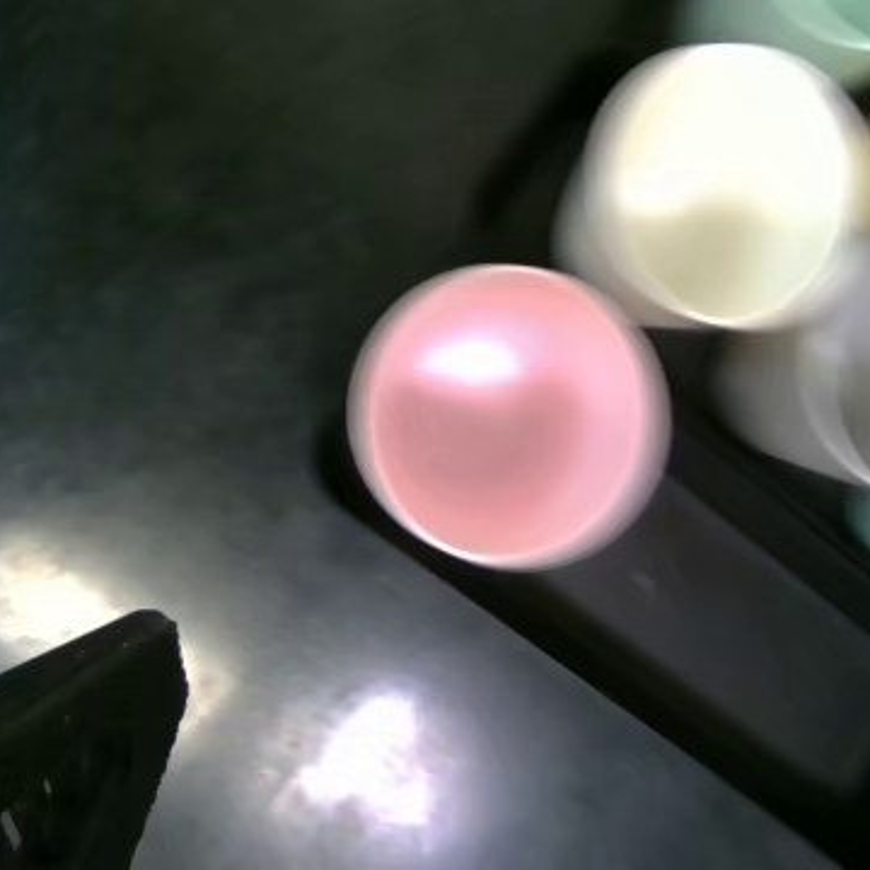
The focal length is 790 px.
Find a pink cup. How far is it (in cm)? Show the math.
Pixel: (506, 399)
Edge pixels: (401, 524), (614, 310)
Size in pixels = sqrt((614 - 401)^2 + (524 - 310)^2) = 302 px
Real size: about 7.6 cm
Depth = focal length * real size / size in pixels = 790 * 7.6 / 302 = 19.9 cm
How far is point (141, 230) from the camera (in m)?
0.262
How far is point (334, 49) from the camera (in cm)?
27.4
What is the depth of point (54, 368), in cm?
25.6
